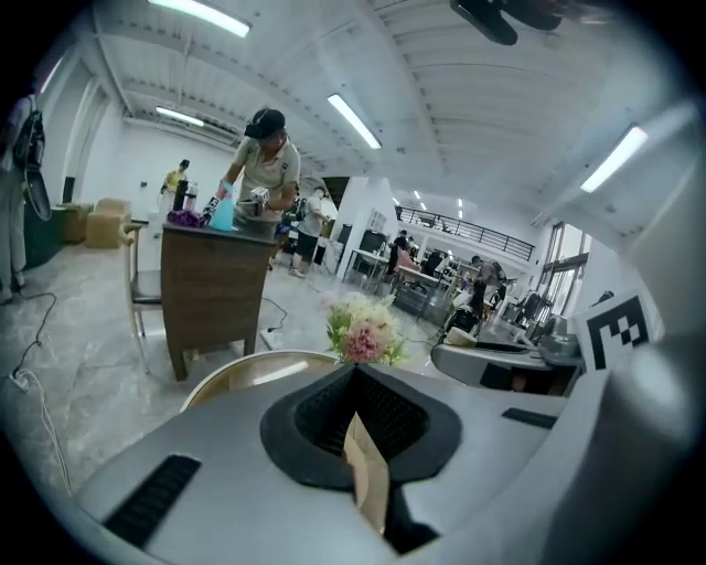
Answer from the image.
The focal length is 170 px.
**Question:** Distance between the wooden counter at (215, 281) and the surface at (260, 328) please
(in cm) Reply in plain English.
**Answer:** The estimated distance from the surface at (260, 328) to the wooden counter at (215, 281) is 71.7 centimeters.

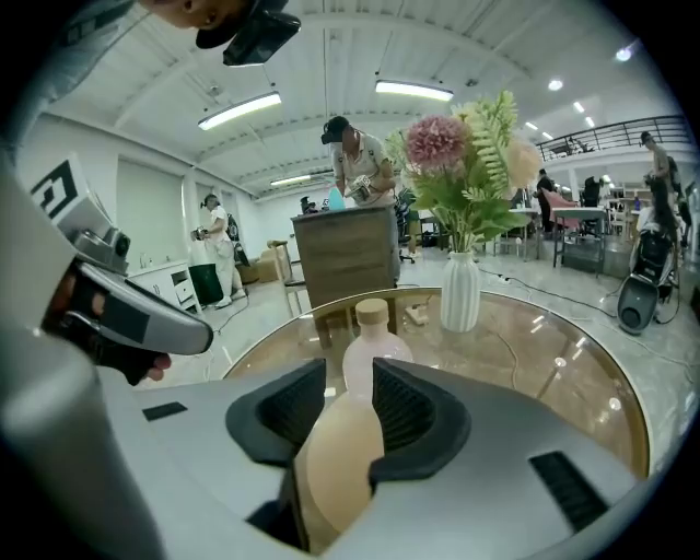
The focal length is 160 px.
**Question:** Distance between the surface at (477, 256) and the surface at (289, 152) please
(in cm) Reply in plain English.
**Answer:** The estimated distance from the surface at (289, 152) to the surface at (477, 256) is 435.9 centimeters.

